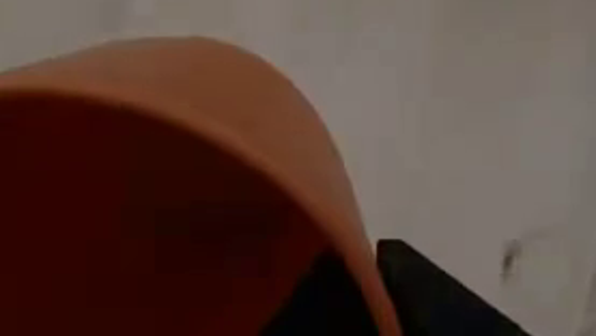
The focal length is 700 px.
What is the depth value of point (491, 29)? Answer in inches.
11.8 in
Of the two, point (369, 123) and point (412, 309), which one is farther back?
point (369, 123)
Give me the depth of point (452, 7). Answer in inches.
11.7 in
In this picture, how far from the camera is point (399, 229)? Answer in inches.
11.3 in
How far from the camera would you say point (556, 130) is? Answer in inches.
11.8 in
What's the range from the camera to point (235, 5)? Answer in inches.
11.2 in
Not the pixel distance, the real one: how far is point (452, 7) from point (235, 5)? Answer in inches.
3.7 in
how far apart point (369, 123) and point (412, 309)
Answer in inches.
8.4 in
